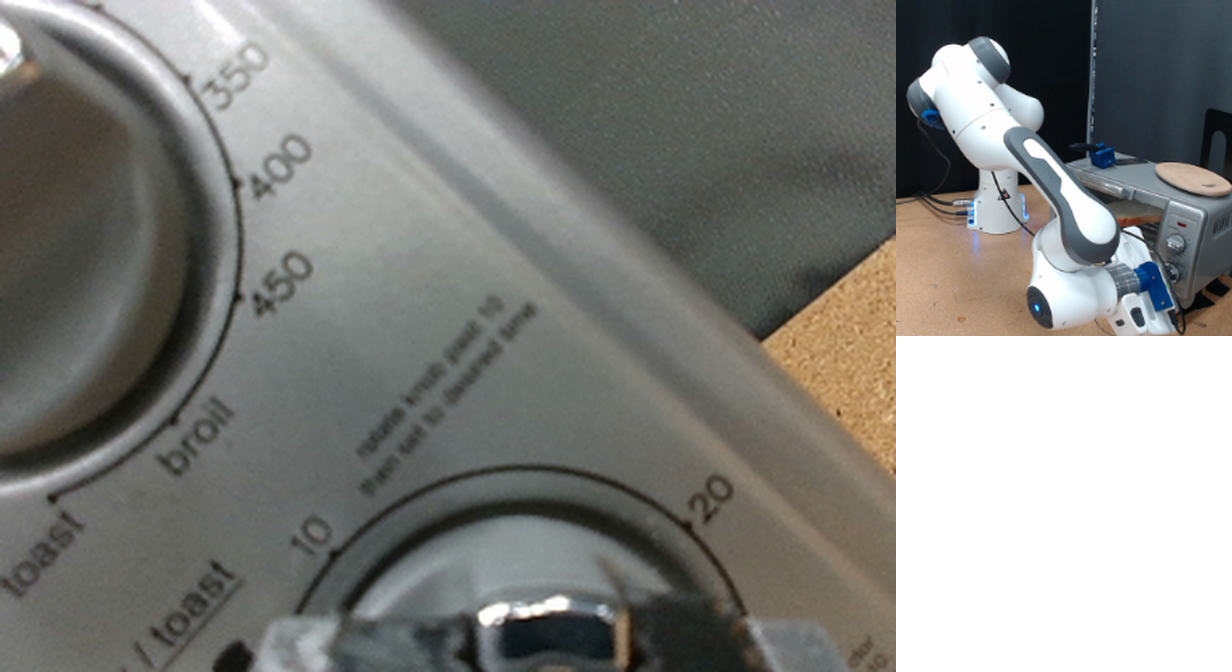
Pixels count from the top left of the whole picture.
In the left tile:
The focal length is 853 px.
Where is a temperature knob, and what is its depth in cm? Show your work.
Location: (71, 253)
Opposite edges: (93, 74), (93, 418)
Apparent size = 418 - 74 = 344 px
Actual size ~ 2.7 cm
Distance from the camera = focal length * actual size / apparent size = 853 * 2.7 / 344 = 6.7 cm
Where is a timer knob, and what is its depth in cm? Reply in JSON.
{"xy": [536, 555], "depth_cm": 7.1}
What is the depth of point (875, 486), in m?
0.08
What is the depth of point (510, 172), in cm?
7.4
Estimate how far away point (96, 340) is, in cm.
6.5
